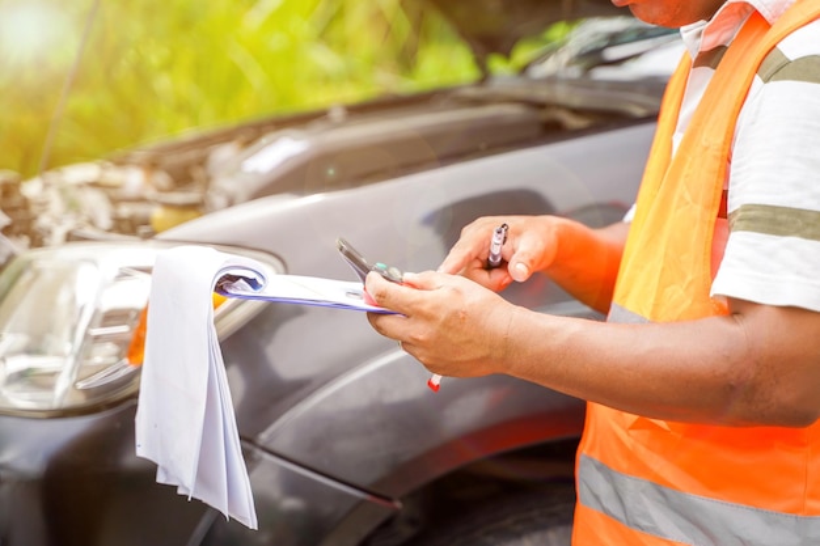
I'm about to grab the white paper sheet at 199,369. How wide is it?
0.8 ft.
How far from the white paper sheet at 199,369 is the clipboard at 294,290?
0.4 ft.
